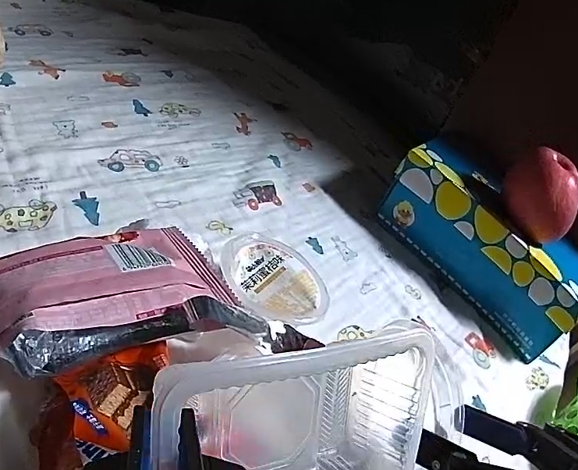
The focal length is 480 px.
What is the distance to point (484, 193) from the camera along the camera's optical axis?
0.45 metres

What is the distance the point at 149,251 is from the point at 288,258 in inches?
3.60

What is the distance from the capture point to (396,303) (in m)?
0.39

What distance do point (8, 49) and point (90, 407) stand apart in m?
0.43

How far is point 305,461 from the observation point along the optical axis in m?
0.16

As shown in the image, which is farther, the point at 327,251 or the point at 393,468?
the point at 327,251

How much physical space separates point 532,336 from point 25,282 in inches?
16.85

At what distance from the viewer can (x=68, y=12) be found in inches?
21.19

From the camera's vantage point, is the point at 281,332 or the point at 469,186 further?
the point at 469,186

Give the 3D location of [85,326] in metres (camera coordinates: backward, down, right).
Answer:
(-0.185, 0.038, -0.084)

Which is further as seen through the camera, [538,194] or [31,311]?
[538,194]

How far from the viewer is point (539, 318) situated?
40.5cm

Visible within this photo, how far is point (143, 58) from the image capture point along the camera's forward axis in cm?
53.3

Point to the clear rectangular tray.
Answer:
[303, 423]

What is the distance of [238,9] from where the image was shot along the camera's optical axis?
0.82 m

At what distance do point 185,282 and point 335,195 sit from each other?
27.1 centimetres

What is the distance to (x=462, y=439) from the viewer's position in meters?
0.29

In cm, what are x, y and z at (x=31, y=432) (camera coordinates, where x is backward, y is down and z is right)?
(-17.0, 8.4, -10.7)
